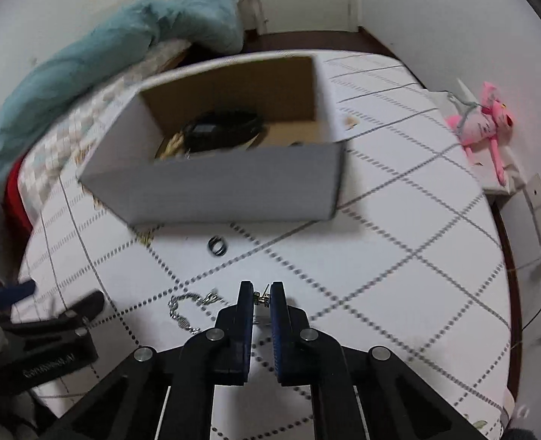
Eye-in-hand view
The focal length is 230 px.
[INFO] point-to-point distance the point at [141, 118]–the point at [302, 380] (metres): 0.246
[INFO] depth to the point at [381, 200] (metres): 0.163
[INFO] measured depth of the point at [313, 133] (metres): 0.206
[INFO] the point at [154, 122] distance to camera (metres): 0.217
[INFO] the point at [414, 229] z-depth (metres): 0.148
[INFO] nearer of the point at [97, 214] and the point at [302, 380]: point at [302, 380]
[INFO] the point at [141, 118] z distance from camera (metres): 0.193
